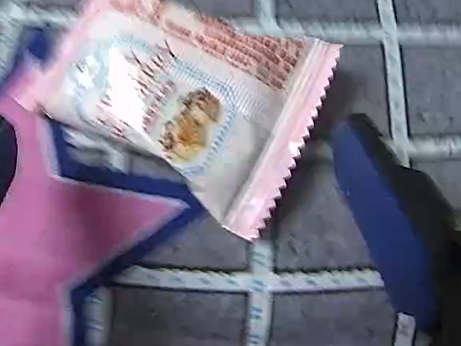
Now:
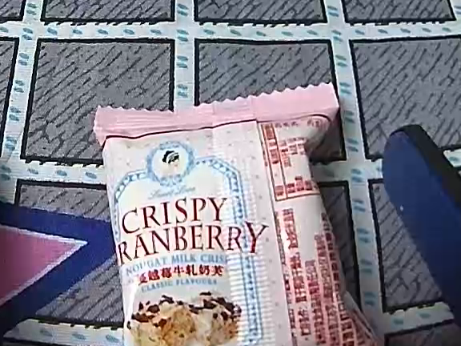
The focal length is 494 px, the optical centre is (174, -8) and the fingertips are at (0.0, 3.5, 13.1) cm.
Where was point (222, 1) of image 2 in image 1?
[296, 5]
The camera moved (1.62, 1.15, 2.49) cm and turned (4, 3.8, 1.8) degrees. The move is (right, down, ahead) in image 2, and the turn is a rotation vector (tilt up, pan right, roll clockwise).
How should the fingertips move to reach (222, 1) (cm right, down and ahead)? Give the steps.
Match in image 1: (296, 5)
Lens distortion: small
Without the rotation = (296, 5) rotated by (-4, -3.8, -1.8) degrees = (263, 36)
Disparity in x = 263 − 222 = 41 px
Pixels from centre = 263 − 174 = 89 px
Depth = (focal length × move right − pixels from centre × move ahead) / disparity = (494 × 1.62 − 89 × 2.49) / 41 = (800.28 − 221.61) / 41 = 578.67 / 41 = 14.1 cm
Right of the camera = (x − centre x) × depth / focal length = (222 − 174) × 14.1 / 494 = 1.4 cm
Down from the camera = (y − centre y) × depth / focal length = (1 − (-8)) × 14.1 / 494 = 0.3 cm
Offset = (right, down, depth) − fingertips = (1.4, 0.3, 14.1) − (0.0, 3.5, 13.1) = (1.4, -3.2, 1.0) cm
Between the fingers? no
